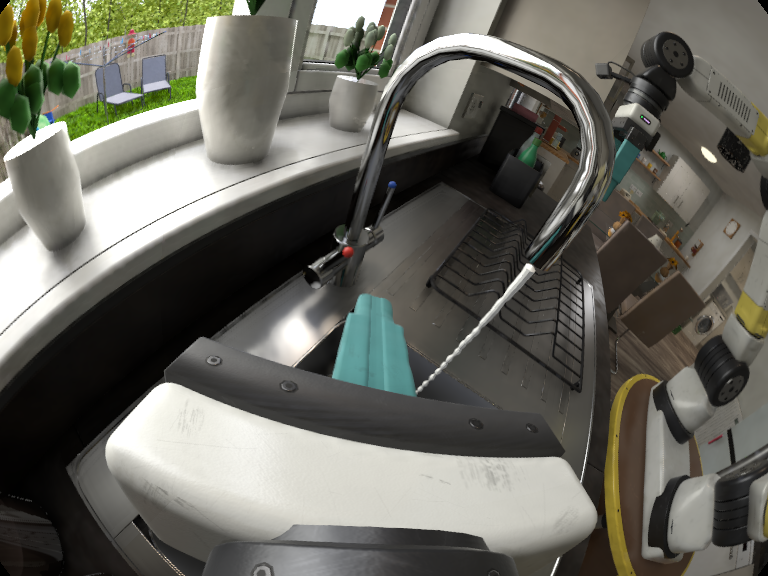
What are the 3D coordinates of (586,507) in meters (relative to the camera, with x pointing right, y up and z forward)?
(0.048, -0.052, 0.041)

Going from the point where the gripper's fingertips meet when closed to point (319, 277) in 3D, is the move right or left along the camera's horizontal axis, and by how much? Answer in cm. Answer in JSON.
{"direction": "left", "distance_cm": 6.4}

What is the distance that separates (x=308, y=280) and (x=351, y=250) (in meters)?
0.096

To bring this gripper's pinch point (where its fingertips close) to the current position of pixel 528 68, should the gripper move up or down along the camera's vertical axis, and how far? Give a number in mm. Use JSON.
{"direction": "up", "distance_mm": 148}

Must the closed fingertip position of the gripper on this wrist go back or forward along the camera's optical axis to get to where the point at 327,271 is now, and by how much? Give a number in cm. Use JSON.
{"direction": "forward", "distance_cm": 12.4}

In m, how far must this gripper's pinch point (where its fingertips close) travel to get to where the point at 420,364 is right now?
0.203

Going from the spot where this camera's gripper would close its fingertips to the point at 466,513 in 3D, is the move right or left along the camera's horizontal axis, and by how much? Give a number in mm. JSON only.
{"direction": "right", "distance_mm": 24}

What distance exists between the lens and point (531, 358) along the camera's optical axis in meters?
0.396

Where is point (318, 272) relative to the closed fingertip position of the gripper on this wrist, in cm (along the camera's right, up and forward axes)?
(-6.5, 3.4, 12.9)

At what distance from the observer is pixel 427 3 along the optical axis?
16.85 inches

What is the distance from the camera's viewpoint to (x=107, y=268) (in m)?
0.144

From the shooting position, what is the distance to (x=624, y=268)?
1368mm

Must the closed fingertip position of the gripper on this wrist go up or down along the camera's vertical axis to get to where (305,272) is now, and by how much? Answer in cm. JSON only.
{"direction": "up", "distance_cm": 3.5}

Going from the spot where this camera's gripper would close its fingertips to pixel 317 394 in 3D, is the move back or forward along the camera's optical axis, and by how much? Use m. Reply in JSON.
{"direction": "back", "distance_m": 0.120}

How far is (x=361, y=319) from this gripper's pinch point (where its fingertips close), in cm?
4.5

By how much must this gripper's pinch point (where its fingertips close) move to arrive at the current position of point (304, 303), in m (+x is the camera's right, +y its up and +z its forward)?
(-0.093, -0.003, 0.167)

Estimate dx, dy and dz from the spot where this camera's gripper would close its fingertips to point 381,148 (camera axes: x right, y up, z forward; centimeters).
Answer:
(0.6, 15.3, 7.1)

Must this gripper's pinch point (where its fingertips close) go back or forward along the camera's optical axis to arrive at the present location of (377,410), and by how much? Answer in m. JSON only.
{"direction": "back", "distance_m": 0.119}
